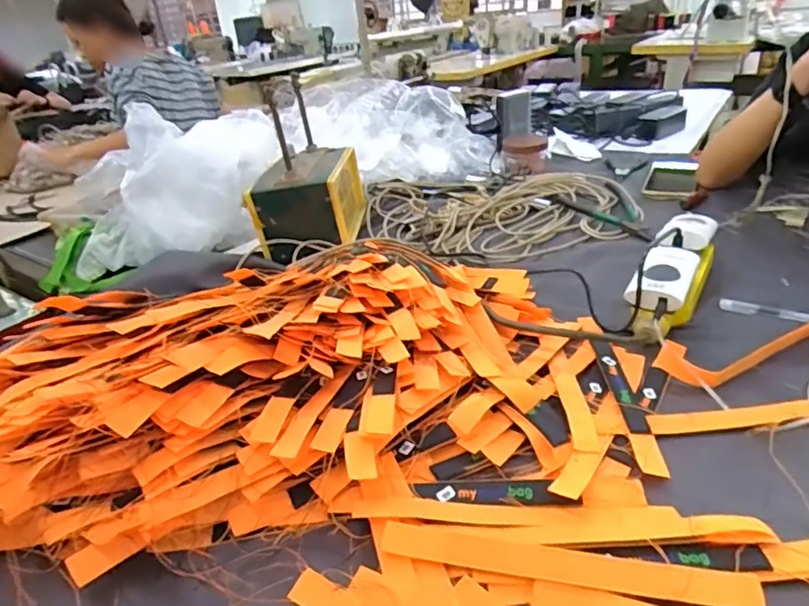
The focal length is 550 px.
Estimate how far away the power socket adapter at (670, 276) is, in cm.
60.7
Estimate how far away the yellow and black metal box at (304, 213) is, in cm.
84.8
